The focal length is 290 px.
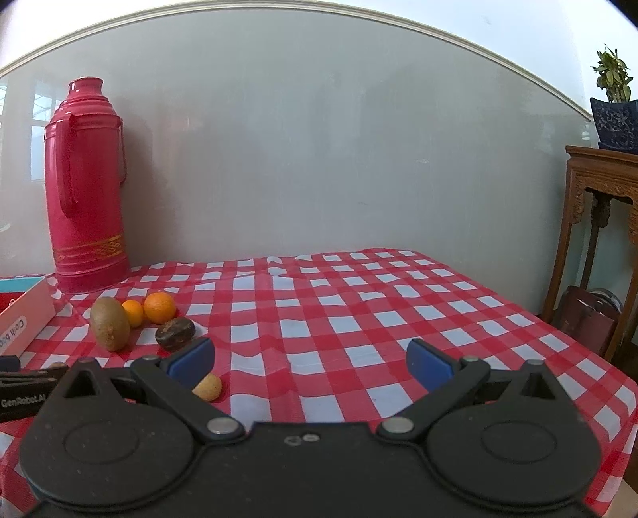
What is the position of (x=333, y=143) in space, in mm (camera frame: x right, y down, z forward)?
(43, -251, 547)

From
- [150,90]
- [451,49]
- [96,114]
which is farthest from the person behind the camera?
[451,49]

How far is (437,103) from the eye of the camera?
0.559 m

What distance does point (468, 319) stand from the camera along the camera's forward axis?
12.79 inches

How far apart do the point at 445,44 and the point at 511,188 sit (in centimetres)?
42.8

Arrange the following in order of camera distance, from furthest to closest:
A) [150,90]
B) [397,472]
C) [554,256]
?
[554,256] > [150,90] > [397,472]

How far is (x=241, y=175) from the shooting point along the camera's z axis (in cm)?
53.1

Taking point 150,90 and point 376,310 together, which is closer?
point 376,310

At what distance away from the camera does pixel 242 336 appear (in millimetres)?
300

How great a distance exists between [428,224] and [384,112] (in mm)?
270

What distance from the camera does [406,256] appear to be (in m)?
0.592

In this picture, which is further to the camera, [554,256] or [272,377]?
[554,256]

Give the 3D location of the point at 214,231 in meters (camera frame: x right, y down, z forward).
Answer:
(-0.188, -0.076, 0.550)

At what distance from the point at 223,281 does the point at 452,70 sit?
0.696 m

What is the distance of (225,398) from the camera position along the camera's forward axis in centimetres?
20.3

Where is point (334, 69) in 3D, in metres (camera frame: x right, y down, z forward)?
(0.045, -0.405, 0.498)

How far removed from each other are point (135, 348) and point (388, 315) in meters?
0.289

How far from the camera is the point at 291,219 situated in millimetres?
576

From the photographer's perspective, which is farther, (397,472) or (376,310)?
(376,310)

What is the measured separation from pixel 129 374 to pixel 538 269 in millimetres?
1079

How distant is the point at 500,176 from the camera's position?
0.648 metres

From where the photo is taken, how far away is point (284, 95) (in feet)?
1.637

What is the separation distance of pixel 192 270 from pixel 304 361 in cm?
31.8
